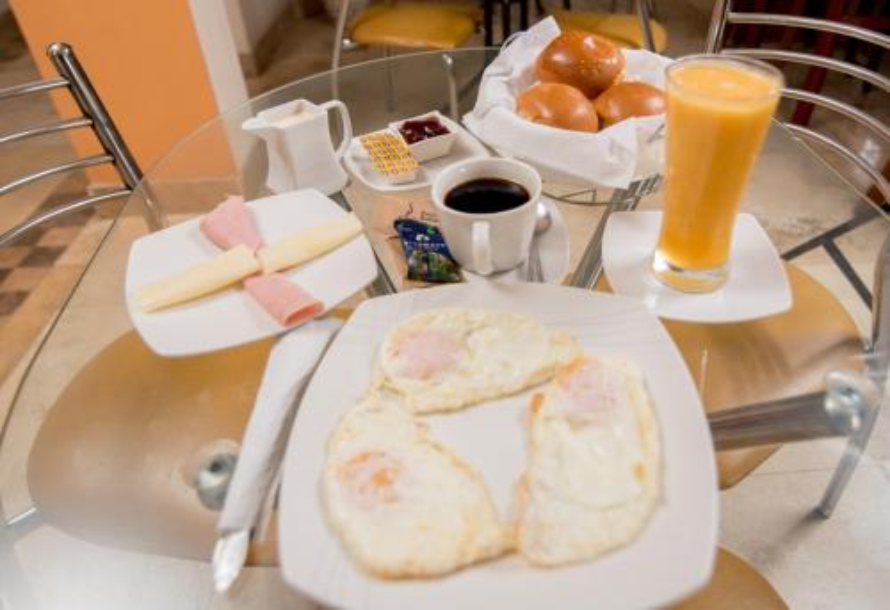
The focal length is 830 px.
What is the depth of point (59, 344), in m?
0.66
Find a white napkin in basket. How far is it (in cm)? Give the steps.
Location: (565, 144)
Endpoints: (479, 88), (661, 157)
Size in the image = sqrt((661 - 479)**2 + (157 - 88)**2) = 195 px
Actual size ~ 15.8 cm
Depth = focal length * actual size / size in the image = 830 * 15.8 / 195 = 67.3 cm
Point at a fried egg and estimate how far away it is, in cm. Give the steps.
Location: (588, 463)
Endpoints: (565, 562), (613, 360)
Size in the image = sqrt((613 - 565)**2 + (562 - 360)**2) = 208 px
Actual size ~ 11.5 cm
Depth = focal length * actual size / size in the image = 830 * 11.5 / 208 = 45.9 cm
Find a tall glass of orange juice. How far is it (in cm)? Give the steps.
Location: (709, 162)
Endpoints: (684, 290), (730, 57)
Size in the image = sqrt((730 - 684)**2 + (290 - 57)**2) = 237 px
Actual size ~ 15.7 cm
Depth = focal length * actual size / size in the image = 830 * 15.7 / 237 = 55.0 cm
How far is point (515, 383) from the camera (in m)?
0.49
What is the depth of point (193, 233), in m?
0.63
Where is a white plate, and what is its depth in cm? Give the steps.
Location: (235, 303)
Endpoints: (129, 312), (365, 239)
Size in the image = sqrt((365 - 129)**2 + (312 - 239)**2) = 247 px
Actual size ~ 17.4 cm
Depth = focal length * actual size / size in the image = 830 * 17.4 / 247 = 58.5 cm
